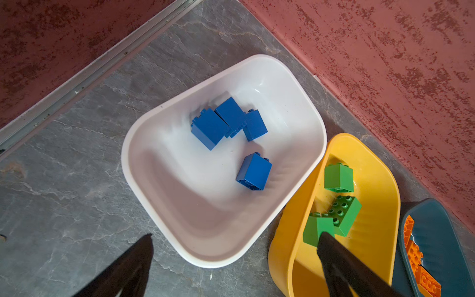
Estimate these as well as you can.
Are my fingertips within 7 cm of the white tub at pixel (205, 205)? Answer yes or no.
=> No
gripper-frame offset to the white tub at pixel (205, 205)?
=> Left 3.8 cm, down 7.9 cm, forward 10.8 cm
